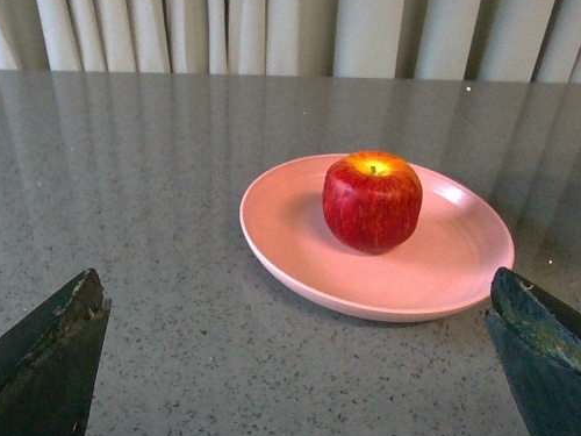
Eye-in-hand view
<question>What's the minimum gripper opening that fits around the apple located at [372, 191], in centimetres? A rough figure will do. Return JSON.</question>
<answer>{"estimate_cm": 7}</answer>
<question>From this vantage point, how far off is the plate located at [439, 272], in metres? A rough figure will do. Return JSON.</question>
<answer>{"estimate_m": 0.33}</answer>
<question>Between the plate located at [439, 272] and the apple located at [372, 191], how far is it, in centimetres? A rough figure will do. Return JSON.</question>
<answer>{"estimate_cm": 8}</answer>
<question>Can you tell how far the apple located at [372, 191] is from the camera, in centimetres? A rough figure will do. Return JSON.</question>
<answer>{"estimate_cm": 31}</answer>
